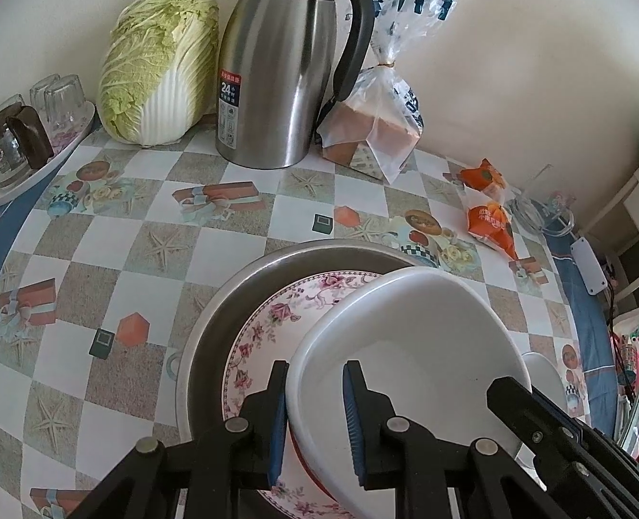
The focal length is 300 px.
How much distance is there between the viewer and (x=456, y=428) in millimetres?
131

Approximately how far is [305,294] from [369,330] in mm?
72

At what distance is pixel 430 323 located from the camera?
0.15 metres

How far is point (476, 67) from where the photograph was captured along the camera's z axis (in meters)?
0.34

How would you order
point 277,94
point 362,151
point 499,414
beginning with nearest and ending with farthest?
point 499,414
point 277,94
point 362,151

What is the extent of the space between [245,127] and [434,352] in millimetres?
292

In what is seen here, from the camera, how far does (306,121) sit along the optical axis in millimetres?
321

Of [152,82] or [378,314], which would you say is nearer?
[378,314]

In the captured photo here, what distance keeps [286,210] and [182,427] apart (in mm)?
235

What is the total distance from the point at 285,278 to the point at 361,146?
217mm

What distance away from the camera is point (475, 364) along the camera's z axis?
135 mm

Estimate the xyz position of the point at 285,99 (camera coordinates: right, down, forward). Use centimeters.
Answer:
(-3.6, -17.4, 28.2)

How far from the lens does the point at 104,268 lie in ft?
0.74

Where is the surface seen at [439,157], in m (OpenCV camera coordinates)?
(0.212, -0.186, 0.471)

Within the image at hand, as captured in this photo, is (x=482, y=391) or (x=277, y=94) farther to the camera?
(x=277, y=94)

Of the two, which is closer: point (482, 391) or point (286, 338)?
point (482, 391)

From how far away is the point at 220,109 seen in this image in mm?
296

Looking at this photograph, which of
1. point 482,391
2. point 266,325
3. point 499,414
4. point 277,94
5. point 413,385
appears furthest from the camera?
point 277,94

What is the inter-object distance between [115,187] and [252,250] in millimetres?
196

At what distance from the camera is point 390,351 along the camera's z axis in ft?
0.52

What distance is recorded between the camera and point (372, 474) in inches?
2.30

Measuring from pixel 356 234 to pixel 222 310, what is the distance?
0.591ft

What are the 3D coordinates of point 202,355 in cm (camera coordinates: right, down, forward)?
(-7.0, 5.6, 15.9)
